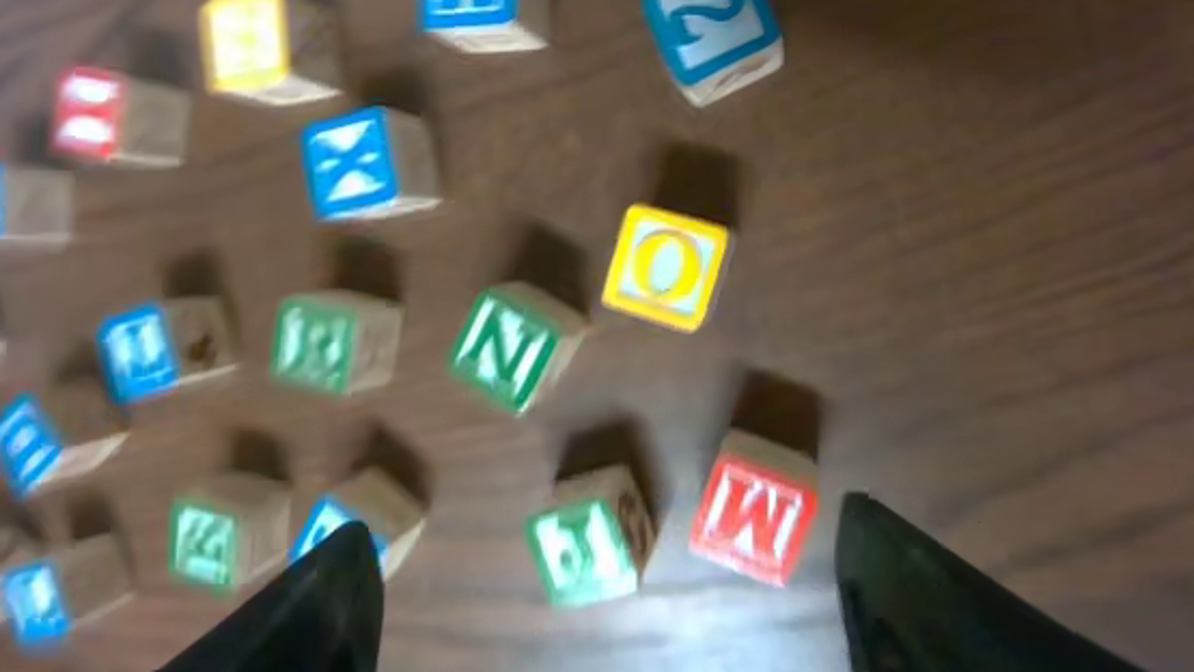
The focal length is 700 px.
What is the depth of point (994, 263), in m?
0.203
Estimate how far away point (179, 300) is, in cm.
26.5
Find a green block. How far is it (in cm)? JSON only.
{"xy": [580, 546], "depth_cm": 21.5}
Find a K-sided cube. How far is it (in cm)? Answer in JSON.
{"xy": [710, 16], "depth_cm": 18.8}
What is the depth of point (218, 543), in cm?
25.5
